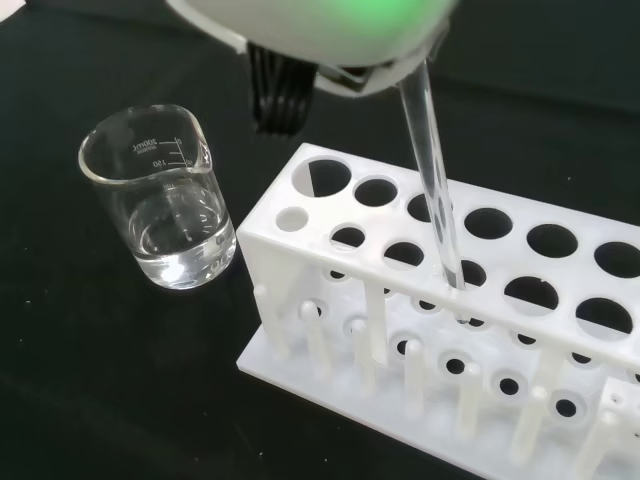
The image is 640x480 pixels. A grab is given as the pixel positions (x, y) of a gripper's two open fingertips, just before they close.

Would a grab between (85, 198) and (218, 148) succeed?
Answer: Yes

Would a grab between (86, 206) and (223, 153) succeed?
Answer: Yes

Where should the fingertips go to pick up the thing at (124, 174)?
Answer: [[82, 210], [228, 152]]

